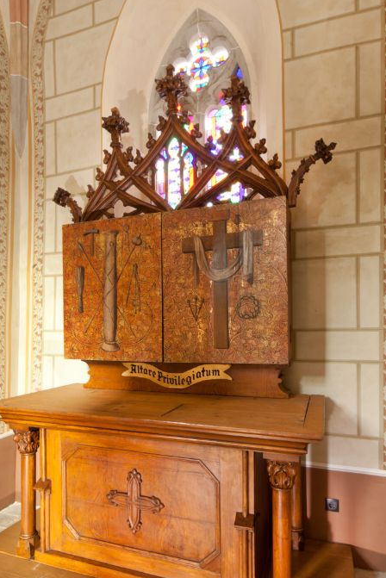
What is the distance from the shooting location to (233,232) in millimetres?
2195

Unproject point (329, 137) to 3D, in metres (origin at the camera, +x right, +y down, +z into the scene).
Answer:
(0.82, -0.92, 2.52)

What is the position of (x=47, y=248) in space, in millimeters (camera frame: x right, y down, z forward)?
(-1172, -329, 3295)

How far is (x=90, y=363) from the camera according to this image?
2.59m

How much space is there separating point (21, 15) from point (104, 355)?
2874 mm

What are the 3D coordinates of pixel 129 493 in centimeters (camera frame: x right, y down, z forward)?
(-30, 95, 199)

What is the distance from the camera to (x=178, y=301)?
231 cm

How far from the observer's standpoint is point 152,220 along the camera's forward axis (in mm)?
2383

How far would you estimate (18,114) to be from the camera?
330 centimetres

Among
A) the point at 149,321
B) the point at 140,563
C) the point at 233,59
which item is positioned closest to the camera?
the point at 140,563

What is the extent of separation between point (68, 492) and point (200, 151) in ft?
6.35

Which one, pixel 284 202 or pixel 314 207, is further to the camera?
pixel 314 207

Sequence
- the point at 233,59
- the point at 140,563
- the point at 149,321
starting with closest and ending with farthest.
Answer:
the point at 140,563
the point at 149,321
the point at 233,59

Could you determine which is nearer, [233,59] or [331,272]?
[331,272]

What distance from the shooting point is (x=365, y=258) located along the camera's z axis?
2443 millimetres

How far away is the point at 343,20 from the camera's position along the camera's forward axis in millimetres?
2488

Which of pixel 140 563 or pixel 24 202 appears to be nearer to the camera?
pixel 140 563

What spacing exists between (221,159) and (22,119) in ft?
6.59

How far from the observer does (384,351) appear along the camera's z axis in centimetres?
242

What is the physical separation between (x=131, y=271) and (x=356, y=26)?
199 cm

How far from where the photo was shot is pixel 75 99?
10.6 feet

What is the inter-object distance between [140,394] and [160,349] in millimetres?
302

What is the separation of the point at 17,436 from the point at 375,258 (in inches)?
85.9
